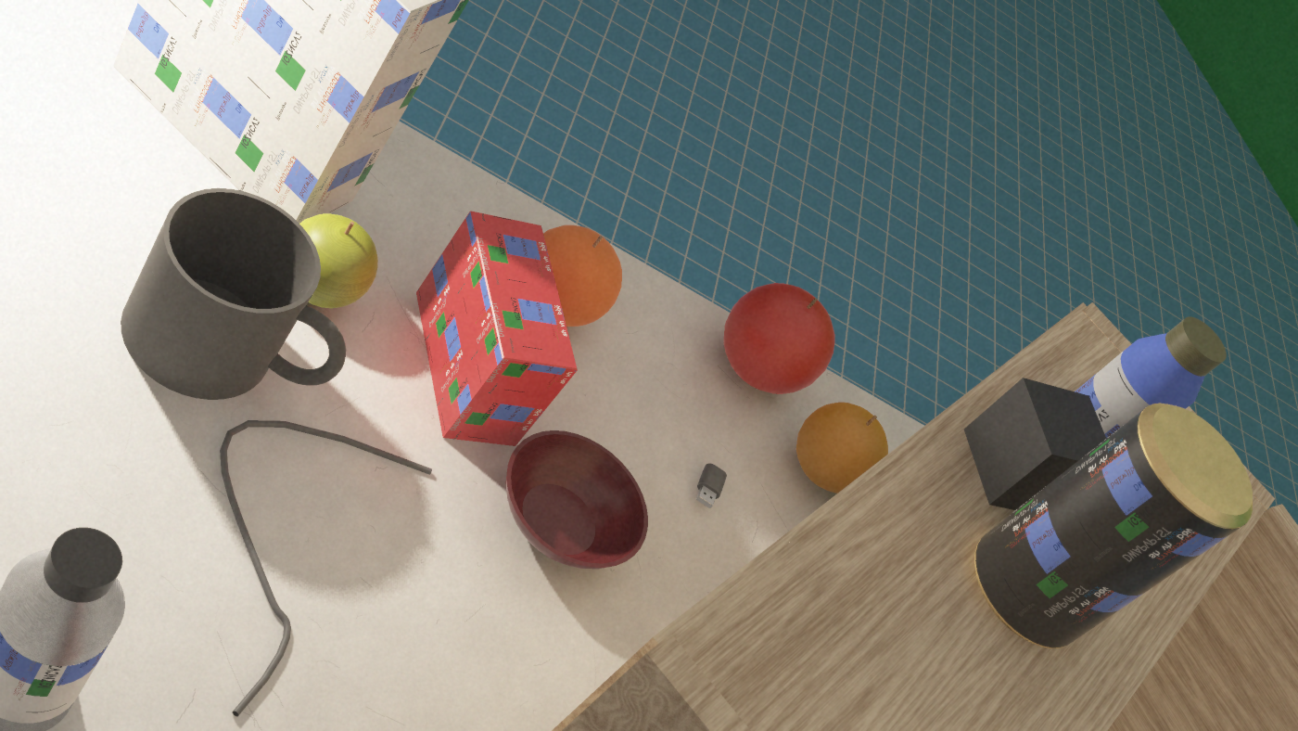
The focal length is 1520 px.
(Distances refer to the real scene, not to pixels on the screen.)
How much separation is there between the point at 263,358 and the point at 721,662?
15.22 inches

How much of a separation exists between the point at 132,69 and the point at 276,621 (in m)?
0.41

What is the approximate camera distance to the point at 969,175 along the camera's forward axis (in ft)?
9.48

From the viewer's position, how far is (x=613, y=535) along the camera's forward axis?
97.9 centimetres

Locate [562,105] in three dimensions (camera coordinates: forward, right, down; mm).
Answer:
(2341, -134, -401)

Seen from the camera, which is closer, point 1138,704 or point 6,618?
point 6,618

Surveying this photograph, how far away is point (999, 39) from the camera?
3.34 metres

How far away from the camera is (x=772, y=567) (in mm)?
672

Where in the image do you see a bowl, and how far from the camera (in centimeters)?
(576,500), 99.1 centimeters

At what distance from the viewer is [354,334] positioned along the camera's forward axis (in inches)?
38.70

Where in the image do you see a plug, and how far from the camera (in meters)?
[710, 484], 1.058 meters

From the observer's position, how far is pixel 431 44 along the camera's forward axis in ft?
3.09

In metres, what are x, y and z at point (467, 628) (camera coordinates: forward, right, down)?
(0.891, -0.106, 0.154)

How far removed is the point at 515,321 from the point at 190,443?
20.6cm

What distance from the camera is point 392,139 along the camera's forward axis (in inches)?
43.98

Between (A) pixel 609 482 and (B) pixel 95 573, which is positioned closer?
(B) pixel 95 573

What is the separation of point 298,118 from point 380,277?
5.00 inches

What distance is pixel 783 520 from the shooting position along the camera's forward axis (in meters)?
1.09

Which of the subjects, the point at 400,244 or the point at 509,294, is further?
the point at 400,244
